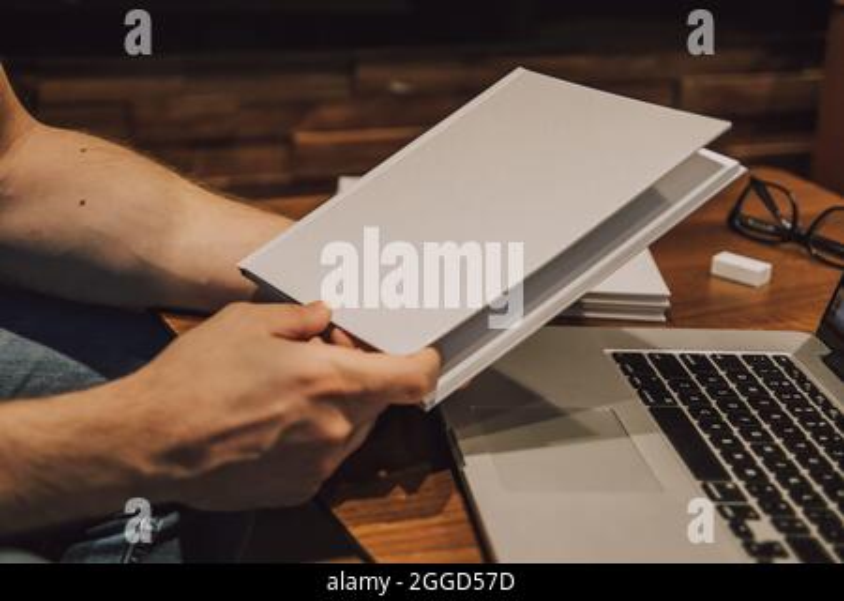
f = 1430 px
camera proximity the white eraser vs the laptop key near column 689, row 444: laptop key
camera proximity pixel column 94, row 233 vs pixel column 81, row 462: pixel column 81, row 462
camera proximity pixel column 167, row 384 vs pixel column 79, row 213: pixel column 167, row 384
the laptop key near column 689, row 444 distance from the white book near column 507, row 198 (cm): 16.4
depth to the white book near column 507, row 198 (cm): 77.9
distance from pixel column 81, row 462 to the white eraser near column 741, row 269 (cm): 48.8
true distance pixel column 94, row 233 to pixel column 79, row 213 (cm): 1.7
